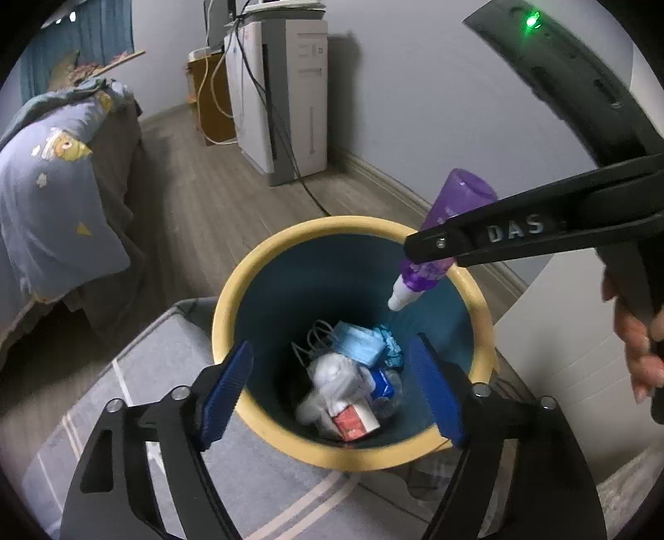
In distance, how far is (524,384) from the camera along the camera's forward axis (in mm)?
391

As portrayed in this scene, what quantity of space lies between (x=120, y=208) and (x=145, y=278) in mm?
221

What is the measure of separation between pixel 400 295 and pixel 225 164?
3.447 ft

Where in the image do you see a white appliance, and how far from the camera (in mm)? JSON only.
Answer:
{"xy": [286, 95], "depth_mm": 606}

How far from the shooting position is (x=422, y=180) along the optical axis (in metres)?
0.629

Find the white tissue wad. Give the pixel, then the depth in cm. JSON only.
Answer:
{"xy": [330, 374], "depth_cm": 32.2}

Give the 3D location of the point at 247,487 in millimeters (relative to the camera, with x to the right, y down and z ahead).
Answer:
(-69, 171, 144)

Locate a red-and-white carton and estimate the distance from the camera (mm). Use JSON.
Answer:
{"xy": [353, 422], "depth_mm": 274}

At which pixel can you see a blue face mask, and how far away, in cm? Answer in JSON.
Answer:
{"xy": [357, 341], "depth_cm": 37.3}

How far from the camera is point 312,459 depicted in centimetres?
13.9

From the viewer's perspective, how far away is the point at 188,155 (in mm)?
1063

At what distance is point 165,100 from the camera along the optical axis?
1.798 meters

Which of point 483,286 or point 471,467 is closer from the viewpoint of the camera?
point 471,467

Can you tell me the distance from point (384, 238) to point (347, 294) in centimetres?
11.5

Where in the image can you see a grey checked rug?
(104, 399)

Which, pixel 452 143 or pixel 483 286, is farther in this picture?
pixel 483 286

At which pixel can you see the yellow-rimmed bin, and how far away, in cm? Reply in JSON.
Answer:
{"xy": [257, 266], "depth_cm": 25.4}

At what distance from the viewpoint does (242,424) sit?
0.177 metres

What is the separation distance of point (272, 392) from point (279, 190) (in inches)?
26.74

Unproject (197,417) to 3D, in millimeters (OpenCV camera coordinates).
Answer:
(-41, 44, 61)

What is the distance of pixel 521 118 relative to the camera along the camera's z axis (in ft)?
1.037

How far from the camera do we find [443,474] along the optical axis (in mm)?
300

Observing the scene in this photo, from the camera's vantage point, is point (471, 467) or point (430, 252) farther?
point (430, 252)
